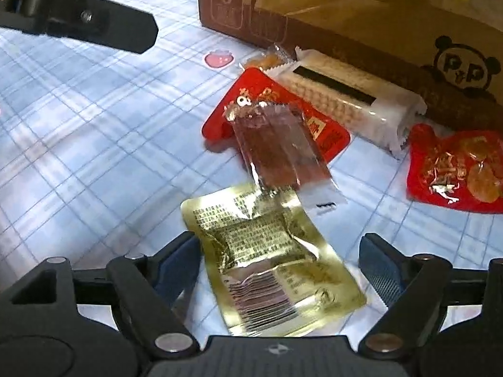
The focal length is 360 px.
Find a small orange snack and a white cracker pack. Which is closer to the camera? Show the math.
Small orange snack: pixel (267, 59), depth ≈ 25.9 cm
White cracker pack: pixel (349, 102), depth ≈ 22.3 cm
Depths: 22.3 < 25.9
Answer: white cracker pack
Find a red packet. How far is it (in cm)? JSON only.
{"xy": [257, 98], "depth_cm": 22.5}
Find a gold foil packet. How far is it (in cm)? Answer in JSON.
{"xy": [277, 265], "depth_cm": 13.6}
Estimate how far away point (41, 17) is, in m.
0.076
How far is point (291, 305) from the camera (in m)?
0.126
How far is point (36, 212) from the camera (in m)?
0.168
